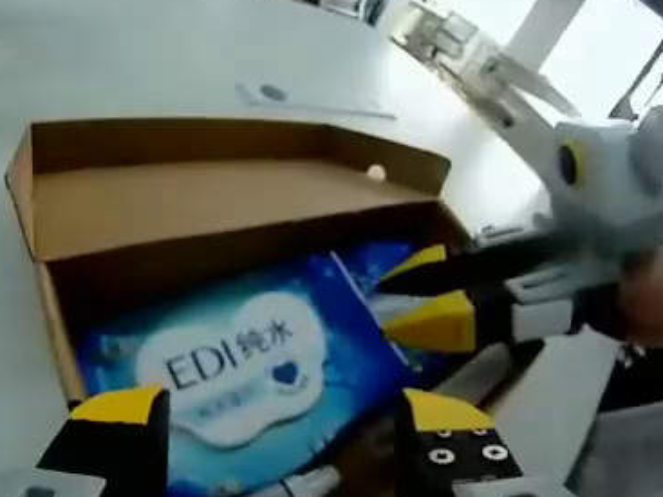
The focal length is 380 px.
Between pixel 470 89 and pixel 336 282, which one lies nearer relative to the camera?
pixel 336 282

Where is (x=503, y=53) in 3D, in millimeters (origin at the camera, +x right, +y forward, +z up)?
(2187, 3911, 2300)

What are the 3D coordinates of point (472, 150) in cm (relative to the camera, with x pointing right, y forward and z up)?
(29.1, 72.4, 19.1)

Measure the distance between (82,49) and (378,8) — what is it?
335.4 centimetres

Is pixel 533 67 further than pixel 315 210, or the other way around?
pixel 533 67

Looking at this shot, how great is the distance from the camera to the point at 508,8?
3.671 m

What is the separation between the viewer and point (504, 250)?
225mm

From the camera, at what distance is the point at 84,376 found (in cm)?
15.5

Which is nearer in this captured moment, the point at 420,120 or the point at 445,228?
the point at 445,228

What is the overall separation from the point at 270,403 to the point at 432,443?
0.117m

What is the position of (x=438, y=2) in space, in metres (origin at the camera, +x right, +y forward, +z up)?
(1.527, 4.175, 3.181)

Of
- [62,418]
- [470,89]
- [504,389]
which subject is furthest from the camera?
[470,89]

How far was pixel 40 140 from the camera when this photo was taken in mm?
212

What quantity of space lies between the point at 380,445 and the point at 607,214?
192 millimetres

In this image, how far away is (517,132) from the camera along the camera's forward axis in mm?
2318

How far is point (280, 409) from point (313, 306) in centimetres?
6.8

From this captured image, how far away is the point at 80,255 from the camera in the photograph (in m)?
0.137

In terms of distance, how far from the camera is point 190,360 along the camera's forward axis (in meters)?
0.185

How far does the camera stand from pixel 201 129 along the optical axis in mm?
304

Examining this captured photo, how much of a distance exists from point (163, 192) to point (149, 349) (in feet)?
0.336

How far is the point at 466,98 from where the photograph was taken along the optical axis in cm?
415.5

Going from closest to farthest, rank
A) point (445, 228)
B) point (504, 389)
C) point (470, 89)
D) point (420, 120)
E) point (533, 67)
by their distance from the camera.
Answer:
point (504, 389) → point (445, 228) → point (420, 120) → point (533, 67) → point (470, 89)

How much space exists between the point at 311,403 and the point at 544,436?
292 mm
